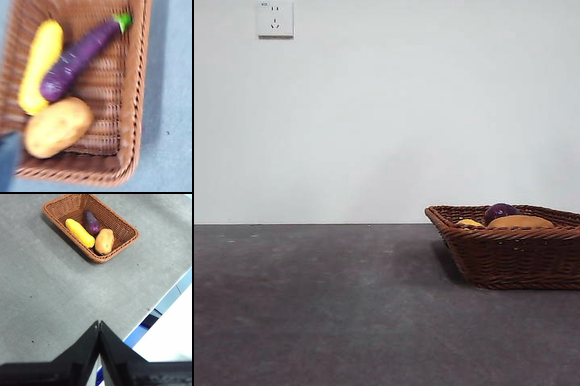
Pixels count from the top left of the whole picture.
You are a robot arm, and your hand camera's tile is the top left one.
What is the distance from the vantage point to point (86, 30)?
0.457 m

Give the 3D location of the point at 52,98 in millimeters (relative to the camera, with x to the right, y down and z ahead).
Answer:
(-52, 3, 383)

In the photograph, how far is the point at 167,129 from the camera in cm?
41.1

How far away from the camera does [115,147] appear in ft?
1.360

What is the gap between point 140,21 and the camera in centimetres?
38.2

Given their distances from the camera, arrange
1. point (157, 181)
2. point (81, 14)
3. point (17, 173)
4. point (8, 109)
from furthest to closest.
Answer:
1. point (81, 14)
2. point (8, 109)
3. point (17, 173)
4. point (157, 181)

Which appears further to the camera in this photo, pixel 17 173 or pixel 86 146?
pixel 86 146

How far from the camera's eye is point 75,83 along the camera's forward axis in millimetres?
444

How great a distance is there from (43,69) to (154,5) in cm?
19.0

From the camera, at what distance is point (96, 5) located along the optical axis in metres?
0.460

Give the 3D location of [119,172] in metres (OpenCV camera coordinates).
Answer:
(0.026, 0.086, 0.356)

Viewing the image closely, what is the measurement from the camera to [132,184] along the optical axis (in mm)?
107

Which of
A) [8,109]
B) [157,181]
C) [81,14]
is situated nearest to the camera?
[157,181]

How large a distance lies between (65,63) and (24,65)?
0.078 meters

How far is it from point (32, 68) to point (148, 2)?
171 mm

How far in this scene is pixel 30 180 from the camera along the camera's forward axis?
1.435ft

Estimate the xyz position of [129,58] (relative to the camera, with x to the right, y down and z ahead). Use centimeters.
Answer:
(4.5, -5.0, 41.2)

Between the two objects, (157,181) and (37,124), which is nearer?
(157,181)

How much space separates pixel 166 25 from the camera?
17.37 inches

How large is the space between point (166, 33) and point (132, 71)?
0.326ft

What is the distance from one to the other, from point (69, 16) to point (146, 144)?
220 millimetres

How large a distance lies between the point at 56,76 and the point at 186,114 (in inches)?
6.96

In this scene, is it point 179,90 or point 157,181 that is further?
point 179,90
